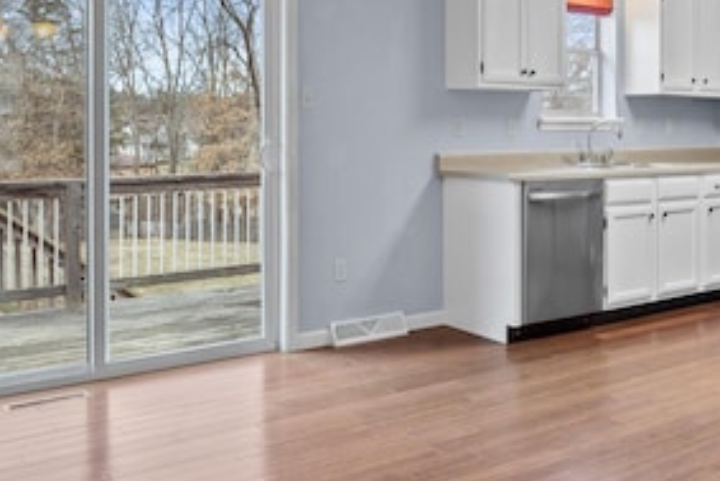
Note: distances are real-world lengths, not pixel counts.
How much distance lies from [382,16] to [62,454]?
2.75m

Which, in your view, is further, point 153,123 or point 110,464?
point 153,123

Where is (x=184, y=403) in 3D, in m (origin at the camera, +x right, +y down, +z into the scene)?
(-0.73, 0.67, 4.11)

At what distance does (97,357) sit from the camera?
4.51 metres

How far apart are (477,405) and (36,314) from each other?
2.04 metres

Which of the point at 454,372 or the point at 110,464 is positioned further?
the point at 454,372

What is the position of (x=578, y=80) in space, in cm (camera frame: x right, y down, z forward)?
(150, -110, 616)

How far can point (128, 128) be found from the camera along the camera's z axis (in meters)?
4.45

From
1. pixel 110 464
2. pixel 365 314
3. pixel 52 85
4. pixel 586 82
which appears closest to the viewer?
pixel 110 464

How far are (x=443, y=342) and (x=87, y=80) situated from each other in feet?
7.43

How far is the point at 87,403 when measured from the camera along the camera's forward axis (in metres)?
4.16

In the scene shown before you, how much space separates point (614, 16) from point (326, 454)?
407 cm

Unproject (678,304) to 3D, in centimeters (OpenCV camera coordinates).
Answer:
(201, 40, 575)

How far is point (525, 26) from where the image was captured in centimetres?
524

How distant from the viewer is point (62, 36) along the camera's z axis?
4.26 m

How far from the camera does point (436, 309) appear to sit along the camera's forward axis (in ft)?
17.9

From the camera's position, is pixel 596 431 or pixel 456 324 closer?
pixel 596 431

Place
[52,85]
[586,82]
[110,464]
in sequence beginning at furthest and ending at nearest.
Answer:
[586,82]
[52,85]
[110,464]

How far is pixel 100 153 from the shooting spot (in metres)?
4.37

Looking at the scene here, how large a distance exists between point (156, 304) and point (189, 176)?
2.14 feet

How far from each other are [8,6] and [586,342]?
3302 millimetres

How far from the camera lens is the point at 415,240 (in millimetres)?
5333

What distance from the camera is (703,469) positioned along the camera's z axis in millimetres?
3171
